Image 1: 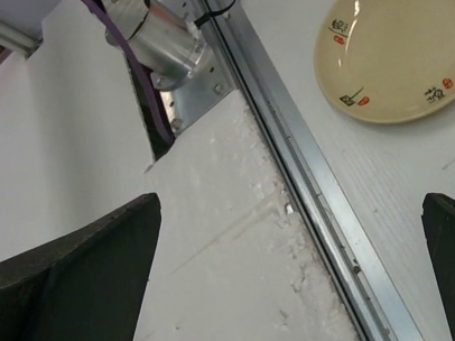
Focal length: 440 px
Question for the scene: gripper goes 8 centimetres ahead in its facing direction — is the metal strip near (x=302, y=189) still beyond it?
Yes
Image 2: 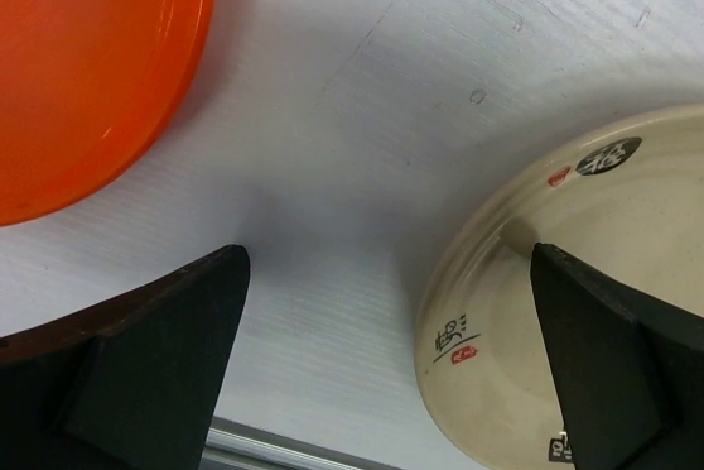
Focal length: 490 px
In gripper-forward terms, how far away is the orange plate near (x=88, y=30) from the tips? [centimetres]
About 1.8 centimetres
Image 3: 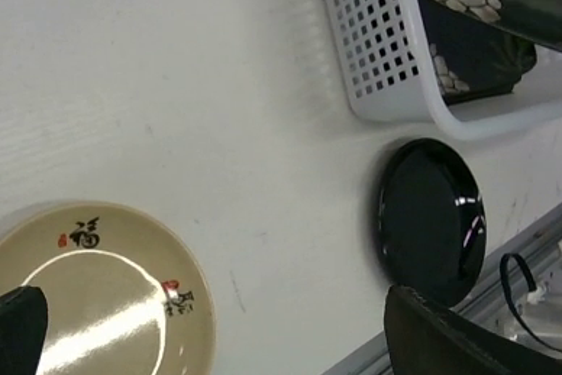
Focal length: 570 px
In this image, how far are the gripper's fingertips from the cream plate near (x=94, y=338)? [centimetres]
About 19.2 centimetres
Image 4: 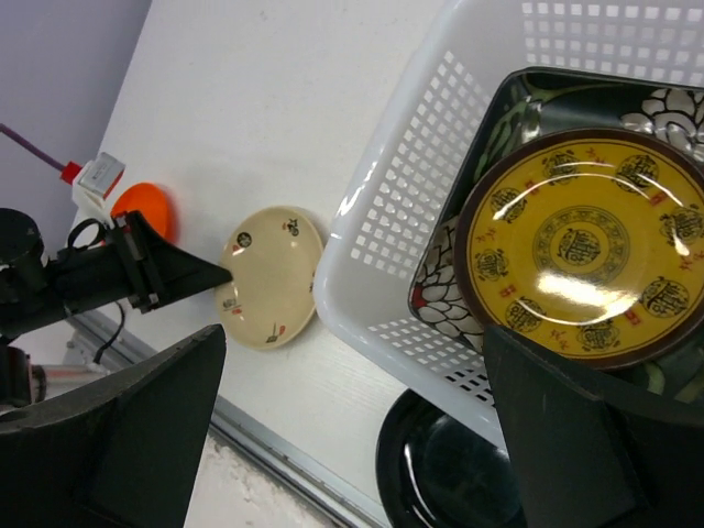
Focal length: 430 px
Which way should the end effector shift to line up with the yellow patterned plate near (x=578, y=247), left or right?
Right
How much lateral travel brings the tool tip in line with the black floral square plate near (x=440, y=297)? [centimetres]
Right: 6.0 centimetres
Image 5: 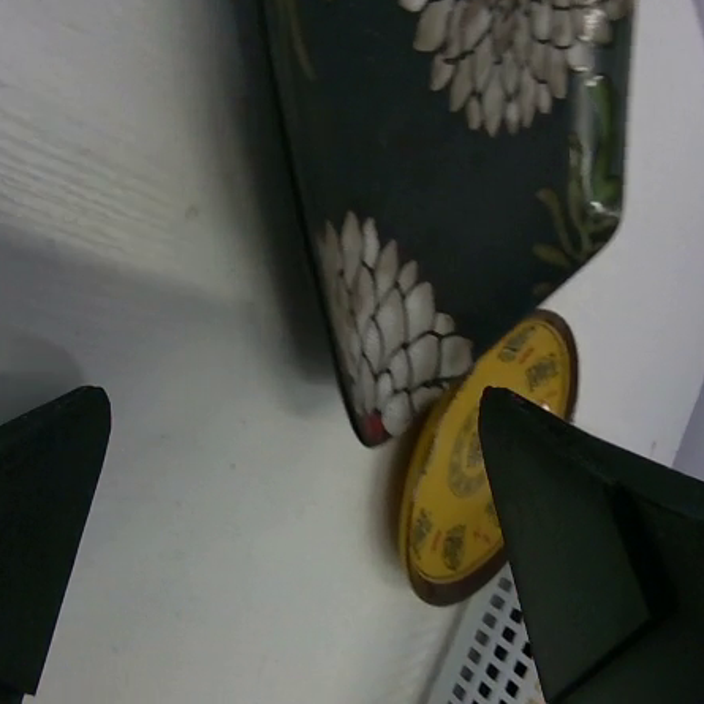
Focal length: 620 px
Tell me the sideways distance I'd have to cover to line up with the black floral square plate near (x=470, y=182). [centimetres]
Right: 6.1 centimetres
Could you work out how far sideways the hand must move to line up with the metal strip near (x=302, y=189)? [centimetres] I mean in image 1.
Right: 0.9 centimetres
